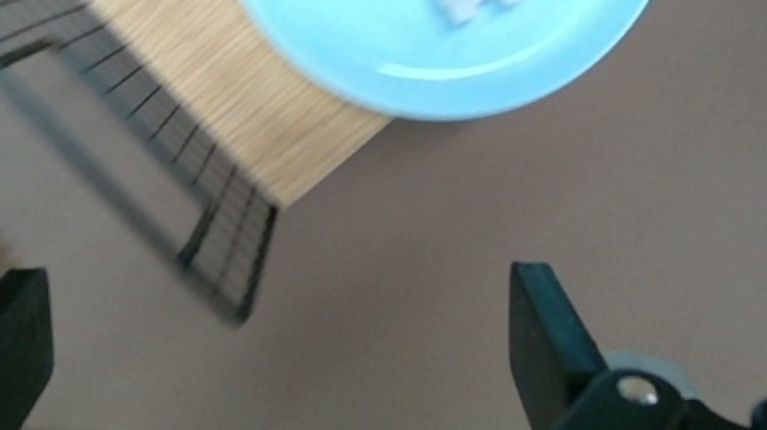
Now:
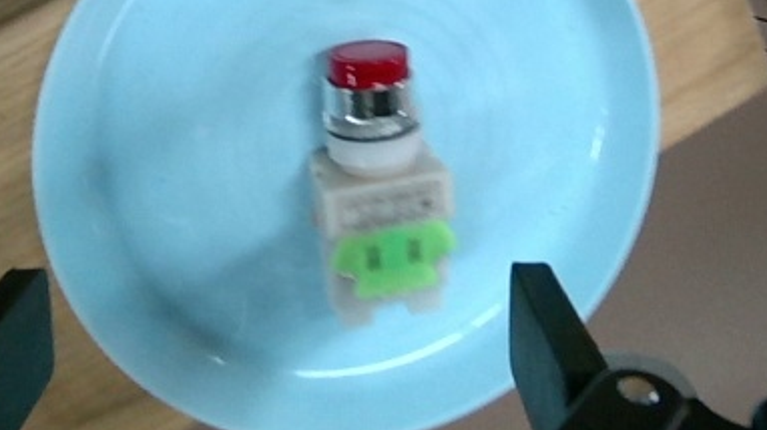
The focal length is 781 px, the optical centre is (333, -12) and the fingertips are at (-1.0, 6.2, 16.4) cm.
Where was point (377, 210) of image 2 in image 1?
out of view
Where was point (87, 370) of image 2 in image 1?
[295, 98]
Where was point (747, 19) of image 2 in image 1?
out of view
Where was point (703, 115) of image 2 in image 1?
out of view
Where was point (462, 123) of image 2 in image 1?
out of view
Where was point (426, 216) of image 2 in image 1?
out of view
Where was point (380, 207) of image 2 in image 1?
out of view
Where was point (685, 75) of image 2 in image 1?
out of view
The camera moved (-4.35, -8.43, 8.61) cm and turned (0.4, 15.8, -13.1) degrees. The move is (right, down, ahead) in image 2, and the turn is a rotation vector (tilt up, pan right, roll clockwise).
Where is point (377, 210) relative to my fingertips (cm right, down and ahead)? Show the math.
In image 1: out of view, so can't triangulate
Estimated depth: about 21.5 cm
Right of the camera = (x - centre x) * depth / focal length = (377 - 333) * 21.5 / 781 = 1.2 cm
Down from the camera = (y - centre y) * depth / focal length = (210 - (-12)) * 21.5 / 781 = 6.1 cm
Offset = (right, down, depth) - fingertips = (1.2, 6.1, 21.5) - (-1.0, 6.2, 16.4) = (2.2, -0.1, 5.1) cm
Between the fingers? no
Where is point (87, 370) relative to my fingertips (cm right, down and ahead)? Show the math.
In image 1: (295, 98)
Lens distortion: small
Without the rotation = (295, 98) rotated by (-0.4, -15.8, 13.1) degrees = (45, 72)
Shift in y = 72 - 370 = -298 px
Pixels from centre = 72 - (-12) = 84 px
Depth = (focal length * move down - pixels from centre * move ahead) / shift = (781 * (-8.43) - 84 * 8.61) / (-298) = (-6583.83 - 723.24) / (-298) = -7307.07 / (-298) = 24.5 cm
Right of the camera = (x - centre x) * depth / focal length = (87 - 333) * 24.5 / 781 = -7.7 cm
Down from the camera = (y - centre y) * depth / focal length = (370 - (-12)) * 24.5 / 781 = 12.0 cm
Offset = (right, down, depth) - fingertips = (-7.7, 12.0, 24.5) - (-1.0, 6.2, 16.4) = (-6.7, 5.8, 8.1) cm
Between the fingers? no
